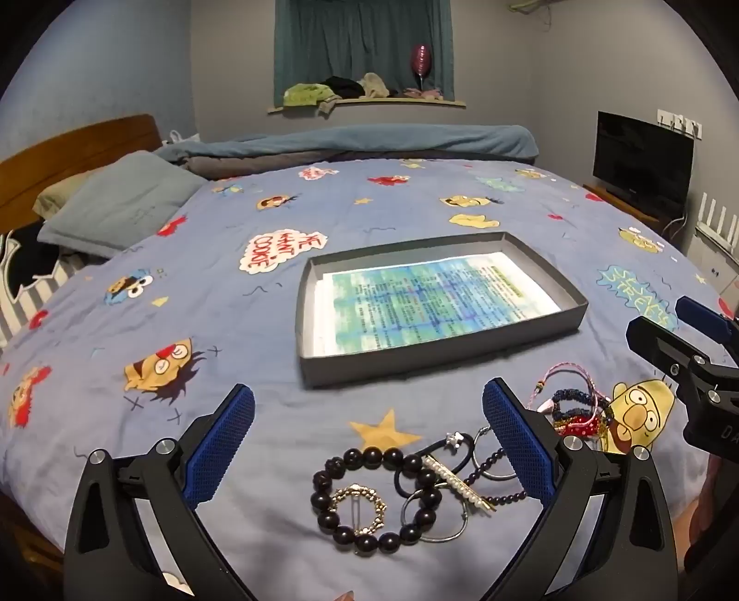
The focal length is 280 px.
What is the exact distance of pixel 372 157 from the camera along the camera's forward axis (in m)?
1.10

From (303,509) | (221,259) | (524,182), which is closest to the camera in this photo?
(303,509)

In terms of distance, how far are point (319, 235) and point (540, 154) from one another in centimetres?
240.5

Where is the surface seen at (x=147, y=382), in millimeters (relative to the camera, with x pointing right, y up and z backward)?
(-239, -82, -229)

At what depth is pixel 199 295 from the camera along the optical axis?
36.8 cm

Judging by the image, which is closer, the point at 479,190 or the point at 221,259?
the point at 221,259

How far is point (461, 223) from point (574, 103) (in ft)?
6.49

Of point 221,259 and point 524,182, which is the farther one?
point 524,182

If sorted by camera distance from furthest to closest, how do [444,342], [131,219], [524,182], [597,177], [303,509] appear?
[597,177], [524,182], [131,219], [444,342], [303,509]

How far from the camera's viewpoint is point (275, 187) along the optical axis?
0.82 meters

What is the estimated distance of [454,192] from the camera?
0.68 m

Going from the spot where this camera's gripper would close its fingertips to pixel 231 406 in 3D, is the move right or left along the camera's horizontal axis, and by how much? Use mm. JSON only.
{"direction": "left", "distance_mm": 47}

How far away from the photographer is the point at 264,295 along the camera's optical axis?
360 millimetres

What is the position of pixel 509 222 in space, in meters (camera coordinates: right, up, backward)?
(0.278, 0.166, -0.501)

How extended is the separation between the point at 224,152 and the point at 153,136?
0.73 metres

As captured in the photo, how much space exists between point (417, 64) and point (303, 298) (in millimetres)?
2893

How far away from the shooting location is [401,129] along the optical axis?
109.2 cm

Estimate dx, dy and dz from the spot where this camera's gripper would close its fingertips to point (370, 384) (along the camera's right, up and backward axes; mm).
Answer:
(1, -32, -105)

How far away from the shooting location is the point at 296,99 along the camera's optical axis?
1.73 m

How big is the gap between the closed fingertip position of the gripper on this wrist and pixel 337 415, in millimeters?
102

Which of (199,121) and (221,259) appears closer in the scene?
(221,259)

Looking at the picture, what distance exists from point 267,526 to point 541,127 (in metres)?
2.81

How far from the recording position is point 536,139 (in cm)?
188.6

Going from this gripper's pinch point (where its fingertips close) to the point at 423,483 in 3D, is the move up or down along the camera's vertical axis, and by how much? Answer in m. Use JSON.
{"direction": "down", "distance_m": 0.089}

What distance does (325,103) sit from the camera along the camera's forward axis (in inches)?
70.69

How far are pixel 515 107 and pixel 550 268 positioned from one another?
8.386ft

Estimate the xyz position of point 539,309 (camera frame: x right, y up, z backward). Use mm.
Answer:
(198, -5, -290)
